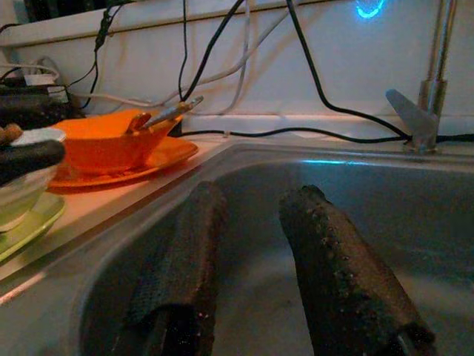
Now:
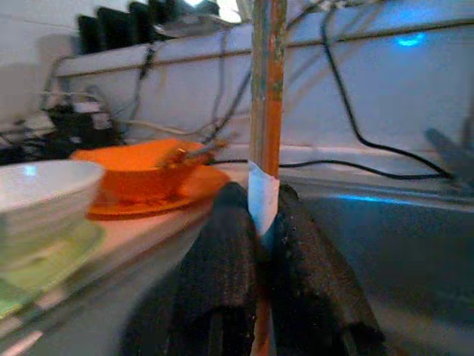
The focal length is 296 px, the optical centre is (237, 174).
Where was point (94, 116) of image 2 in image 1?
[48, 89]
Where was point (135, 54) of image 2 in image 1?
[90, 21]
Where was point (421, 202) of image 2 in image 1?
[382, 163]
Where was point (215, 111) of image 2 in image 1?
[180, 81]
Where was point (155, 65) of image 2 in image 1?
[113, 33]
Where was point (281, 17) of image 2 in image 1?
moved
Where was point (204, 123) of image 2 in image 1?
[170, 94]
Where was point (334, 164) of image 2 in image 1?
[301, 131]
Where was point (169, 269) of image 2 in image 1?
[137, 235]
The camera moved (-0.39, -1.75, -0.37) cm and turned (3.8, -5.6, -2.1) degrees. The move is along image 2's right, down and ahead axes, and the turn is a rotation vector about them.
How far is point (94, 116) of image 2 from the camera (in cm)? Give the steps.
Same point in image 1: (48, 89)
Lens distortion: small
Corrected for the turn = (48, 89) rotated by (-3.8, 5.6, 2.1) degrees = (92, 108)
Disparity in y = 108 - 116 = -8 px, too small to triangulate
Depth ≈ 66.5 cm
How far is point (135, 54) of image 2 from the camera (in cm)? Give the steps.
Same point in image 1: (90, 21)
Lens distortion: small
Corrected for the turn = (90, 21) rotated by (-3.8, 5.6, 2.1) degrees = (133, 46)
Disparity in y = 46 - 54 = -8 px, too small to triangulate
Depth ≈ 61.1 cm
